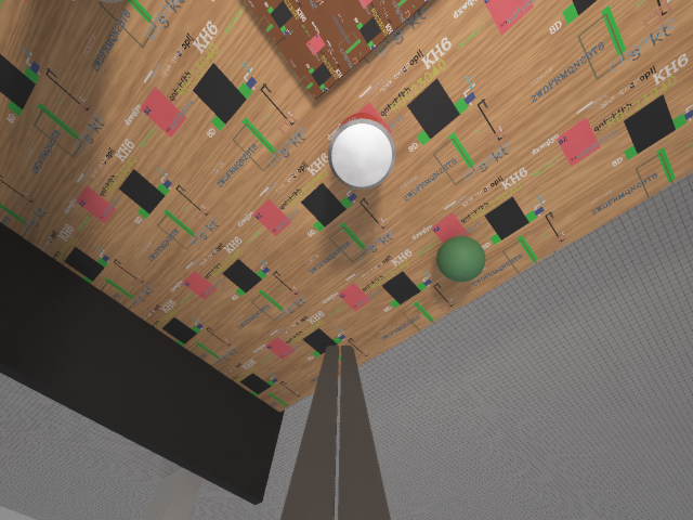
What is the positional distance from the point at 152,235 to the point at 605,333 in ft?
6.291

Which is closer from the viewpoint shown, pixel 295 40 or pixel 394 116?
pixel 295 40

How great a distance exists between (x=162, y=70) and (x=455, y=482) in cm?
280.0

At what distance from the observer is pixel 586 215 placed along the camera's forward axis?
1.411ft

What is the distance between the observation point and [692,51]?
33.6cm

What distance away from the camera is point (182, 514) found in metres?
2.008

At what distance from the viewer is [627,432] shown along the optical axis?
1.836 m

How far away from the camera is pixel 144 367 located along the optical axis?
515mm

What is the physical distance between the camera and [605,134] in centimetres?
38.0

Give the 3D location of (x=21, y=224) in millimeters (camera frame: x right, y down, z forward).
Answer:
(-518, -56, 476)

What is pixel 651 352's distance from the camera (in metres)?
1.523

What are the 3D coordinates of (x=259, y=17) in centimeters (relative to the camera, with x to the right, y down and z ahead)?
(-9.6, -26.6, 32.9)

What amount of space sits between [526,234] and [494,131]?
163mm

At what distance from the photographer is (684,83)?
1.150 feet

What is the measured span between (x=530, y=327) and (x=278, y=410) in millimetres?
1331

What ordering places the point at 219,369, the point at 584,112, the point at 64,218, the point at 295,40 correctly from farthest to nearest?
the point at 219,369, the point at 64,218, the point at 584,112, the point at 295,40

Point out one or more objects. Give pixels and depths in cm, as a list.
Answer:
- can (362,152): 28.6 cm
- ball (460,259): 40.4 cm

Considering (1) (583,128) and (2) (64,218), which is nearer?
(1) (583,128)
